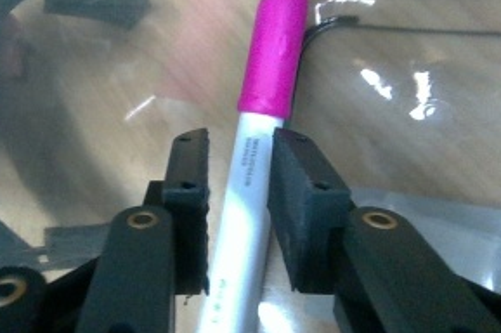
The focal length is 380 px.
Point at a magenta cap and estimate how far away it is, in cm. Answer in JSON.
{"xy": [267, 89], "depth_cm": 13.1}
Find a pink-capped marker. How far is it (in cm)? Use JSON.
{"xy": [226, 328], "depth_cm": 12.4}
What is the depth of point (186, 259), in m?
0.079
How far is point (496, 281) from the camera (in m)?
0.127
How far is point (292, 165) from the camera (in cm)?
8.6
